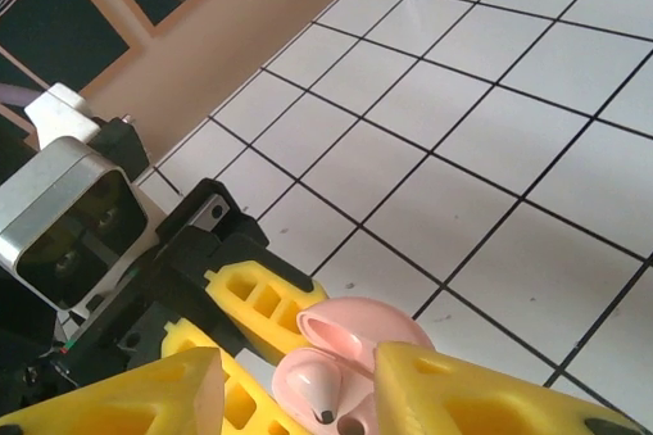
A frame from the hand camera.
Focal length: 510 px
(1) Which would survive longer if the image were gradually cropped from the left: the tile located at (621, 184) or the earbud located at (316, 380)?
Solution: the tile
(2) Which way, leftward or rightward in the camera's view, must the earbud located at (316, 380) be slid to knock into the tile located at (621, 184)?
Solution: rightward
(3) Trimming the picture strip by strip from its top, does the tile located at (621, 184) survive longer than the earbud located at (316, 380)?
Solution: no
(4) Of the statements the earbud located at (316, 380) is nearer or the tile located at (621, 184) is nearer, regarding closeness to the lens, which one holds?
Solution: the earbud is nearer
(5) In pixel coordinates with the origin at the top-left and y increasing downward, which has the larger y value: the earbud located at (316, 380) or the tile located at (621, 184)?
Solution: the earbud
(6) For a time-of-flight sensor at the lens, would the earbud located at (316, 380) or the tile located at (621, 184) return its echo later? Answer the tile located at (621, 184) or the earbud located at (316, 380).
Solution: the tile
